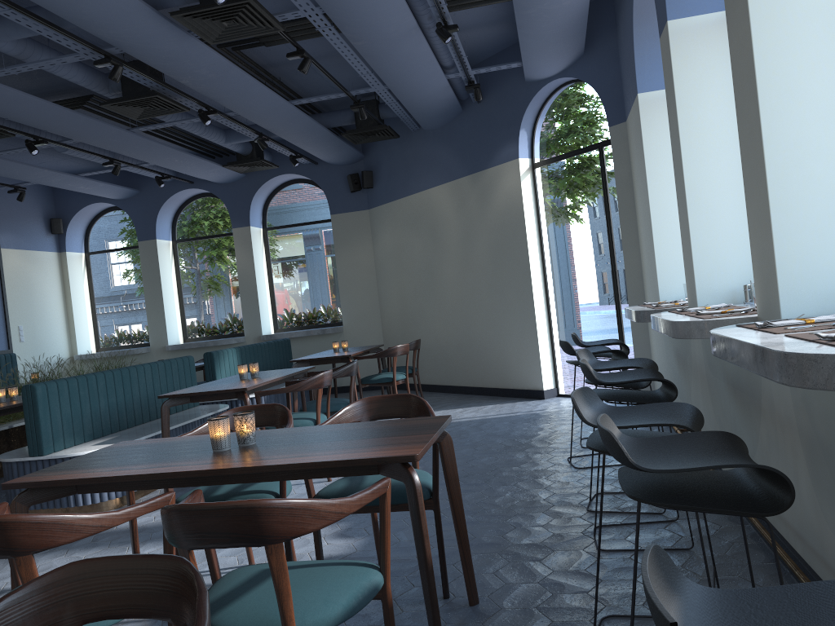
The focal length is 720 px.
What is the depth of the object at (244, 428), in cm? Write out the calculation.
Endpoints: (243, 411), (247, 445)
Physical size ~ 12.6 cm
Apparent size = sqrt((247 - 243)**2 + (445 - 411)**2) = 34 px
Distance = focal length * physical size / apparent size = 720 * 12.6 / 34 = 266.8 cm
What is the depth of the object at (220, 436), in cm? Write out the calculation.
Endpoints: (217, 416), (221, 451)
Physical size ~ 12.9 cm
Apparent size = sqrt((221 - 217)**2 + (451 - 416)**2) = 35 px
Distance = focal length * physical size / apparent size = 720 * 12.9 / 35 = 265.4 cm
